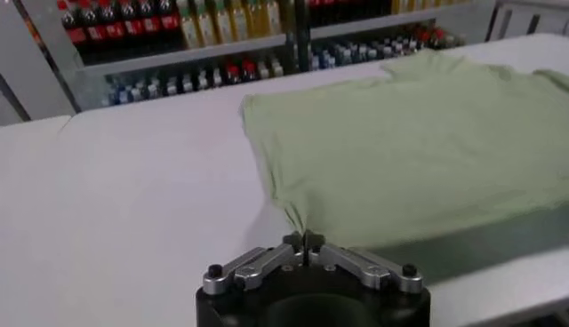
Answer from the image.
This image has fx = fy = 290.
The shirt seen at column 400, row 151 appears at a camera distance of 0.42 m.
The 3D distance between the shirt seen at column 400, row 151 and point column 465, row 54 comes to 0.47 m.
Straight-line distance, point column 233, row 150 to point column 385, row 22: 1.23 m.
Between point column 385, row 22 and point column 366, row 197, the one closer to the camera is point column 366, row 197.
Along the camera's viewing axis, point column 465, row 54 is 0.70 m out.
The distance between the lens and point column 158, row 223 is 0.36 m.
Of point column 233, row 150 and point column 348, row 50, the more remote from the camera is point column 348, row 50.
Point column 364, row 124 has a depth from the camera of 0.49 m.
